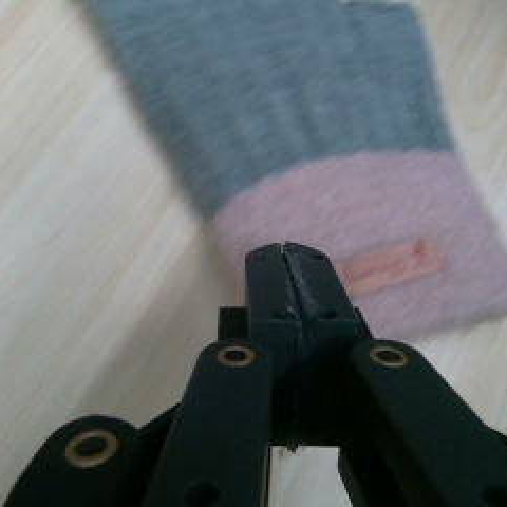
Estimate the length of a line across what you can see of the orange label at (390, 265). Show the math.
True size ≈ 1.1 cm
Endpoints: (384, 247), (396, 283)
Size in the image = √((396 − 384)² + (283 − 247)²) = 38 px
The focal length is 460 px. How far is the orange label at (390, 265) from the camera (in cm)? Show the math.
Distance from the camera = focal length × true size / size in the image = 460 × 1.1 / 38 = 13.3 cm
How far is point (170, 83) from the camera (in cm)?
14.8
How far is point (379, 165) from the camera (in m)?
0.151
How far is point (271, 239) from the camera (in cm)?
13.1
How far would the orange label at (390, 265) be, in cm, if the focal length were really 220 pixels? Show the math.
Distance from the camera = focal length × true size / size in the image = 220 × 1.1 / 38 = 6.4 cm
